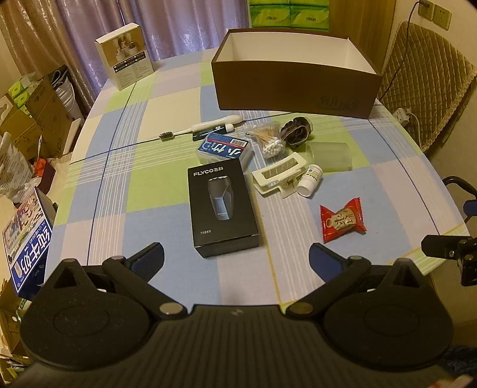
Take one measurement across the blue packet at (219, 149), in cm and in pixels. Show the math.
Real span ~ 9.2 cm
Endpoints: (198, 147), (250, 154)
Apparent span = sqrt((250 - 198)**2 + (154 - 147)**2) = 52 px
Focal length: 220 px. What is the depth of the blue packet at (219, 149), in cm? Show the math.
Distance from the camera = focal length * real span / apparent span = 220 * 9.2 / 52 = 38.9 cm
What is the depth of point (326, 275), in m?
0.10
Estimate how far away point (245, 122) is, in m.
0.45
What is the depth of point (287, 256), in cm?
29.2
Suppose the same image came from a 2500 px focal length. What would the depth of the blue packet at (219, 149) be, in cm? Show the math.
Distance from the camera = focal length * real span / apparent span = 2500 * 9.2 / 52 = 442.3 cm
